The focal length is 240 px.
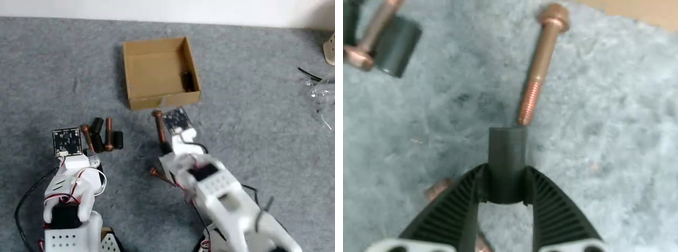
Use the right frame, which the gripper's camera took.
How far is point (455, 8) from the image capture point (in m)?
0.164

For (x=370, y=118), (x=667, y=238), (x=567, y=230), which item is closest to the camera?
(x=567, y=230)

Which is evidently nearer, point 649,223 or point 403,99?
point 649,223

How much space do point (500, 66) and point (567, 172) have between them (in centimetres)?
7.9

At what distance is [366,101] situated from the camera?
0.523 feet

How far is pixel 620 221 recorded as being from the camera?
13.9cm

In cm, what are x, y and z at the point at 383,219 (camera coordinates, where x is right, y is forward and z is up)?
(-7.6, 14.9, -5.7)

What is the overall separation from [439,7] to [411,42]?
0.034 metres

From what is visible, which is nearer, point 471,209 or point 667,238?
point 471,209

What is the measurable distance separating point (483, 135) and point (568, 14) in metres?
0.092

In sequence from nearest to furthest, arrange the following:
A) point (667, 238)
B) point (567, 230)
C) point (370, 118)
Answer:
point (567, 230), point (667, 238), point (370, 118)

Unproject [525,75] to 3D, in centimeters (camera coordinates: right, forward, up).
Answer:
(1.0, 15.5, 3.3)

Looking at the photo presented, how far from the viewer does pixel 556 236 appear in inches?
3.27

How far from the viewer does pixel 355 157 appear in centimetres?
15.5

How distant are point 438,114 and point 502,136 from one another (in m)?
0.060

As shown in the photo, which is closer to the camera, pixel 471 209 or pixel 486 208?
pixel 471 209

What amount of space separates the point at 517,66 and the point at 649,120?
0.089 metres

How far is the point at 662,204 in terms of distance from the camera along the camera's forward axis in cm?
13.9

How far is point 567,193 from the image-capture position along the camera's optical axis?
0.470 ft

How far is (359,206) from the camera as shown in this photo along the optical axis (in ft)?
0.494

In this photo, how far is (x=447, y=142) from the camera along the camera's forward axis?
0.153 m

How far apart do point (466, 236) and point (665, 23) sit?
165 mm

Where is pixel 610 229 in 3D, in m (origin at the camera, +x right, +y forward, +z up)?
(0.058, 0.139, -0.060)
